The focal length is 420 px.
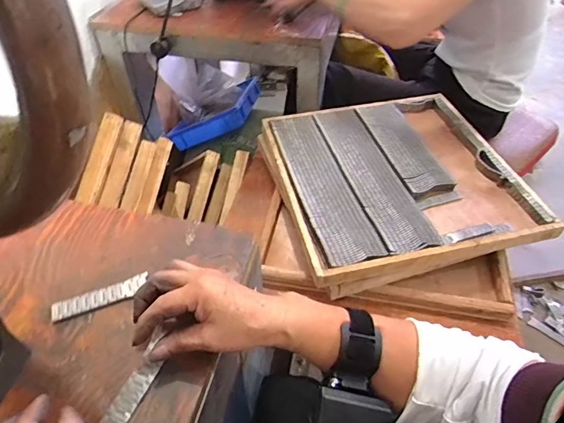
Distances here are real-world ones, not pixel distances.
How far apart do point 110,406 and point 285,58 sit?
27.70 inches

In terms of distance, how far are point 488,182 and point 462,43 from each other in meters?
0.37

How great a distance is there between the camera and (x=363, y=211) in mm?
682

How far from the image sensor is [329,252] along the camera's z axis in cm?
62.5

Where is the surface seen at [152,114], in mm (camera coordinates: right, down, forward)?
(-333, -250, 1091)

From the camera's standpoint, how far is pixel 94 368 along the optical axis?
370 millimetres

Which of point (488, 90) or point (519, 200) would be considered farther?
point (488, 90)

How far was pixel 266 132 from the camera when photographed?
2.772ft

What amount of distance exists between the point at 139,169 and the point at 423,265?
50.6 cm

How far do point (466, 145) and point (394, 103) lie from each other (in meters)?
0.17

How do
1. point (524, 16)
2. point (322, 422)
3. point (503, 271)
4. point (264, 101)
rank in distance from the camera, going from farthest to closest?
point (264, 101) → point (524, 16) → point (503, 271) → point (322, 422)

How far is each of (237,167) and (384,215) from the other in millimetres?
339

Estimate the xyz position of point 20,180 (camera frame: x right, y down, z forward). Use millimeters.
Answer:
(-163, -19, 264)

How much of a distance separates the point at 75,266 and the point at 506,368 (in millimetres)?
413

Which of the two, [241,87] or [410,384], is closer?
[410,384]

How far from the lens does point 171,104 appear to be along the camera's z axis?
1.32m

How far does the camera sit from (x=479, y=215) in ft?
2.31

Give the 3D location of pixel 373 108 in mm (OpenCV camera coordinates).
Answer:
(188, -212, 872)

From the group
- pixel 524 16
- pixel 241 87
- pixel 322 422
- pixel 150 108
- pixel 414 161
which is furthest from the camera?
pixel 241 87

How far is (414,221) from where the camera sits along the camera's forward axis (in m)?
0.67

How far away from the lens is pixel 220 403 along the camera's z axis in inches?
15.87

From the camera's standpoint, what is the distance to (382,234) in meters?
0.65
